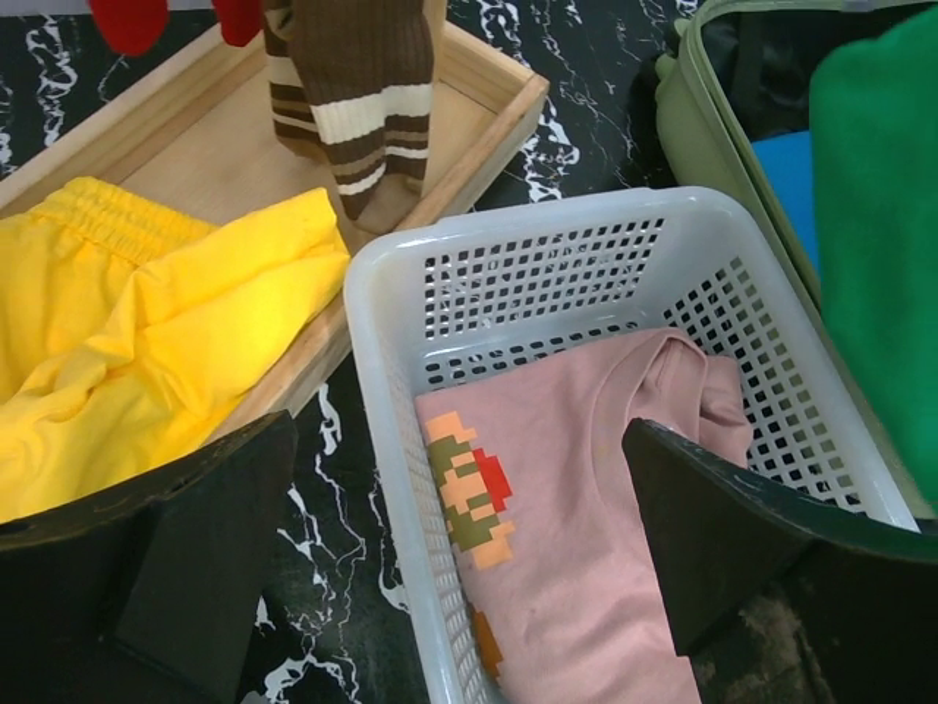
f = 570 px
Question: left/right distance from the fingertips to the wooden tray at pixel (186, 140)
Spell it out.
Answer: twenty-three centimetres to the left

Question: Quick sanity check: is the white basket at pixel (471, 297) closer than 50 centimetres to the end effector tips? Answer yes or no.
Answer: yes

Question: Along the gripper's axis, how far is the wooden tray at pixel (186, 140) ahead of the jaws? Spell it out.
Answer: thirty-four centimetres

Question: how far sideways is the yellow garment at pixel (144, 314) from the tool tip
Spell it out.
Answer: eighteen centimetres to the left

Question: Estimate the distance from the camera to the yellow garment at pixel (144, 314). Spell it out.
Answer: thirty-one centimetres

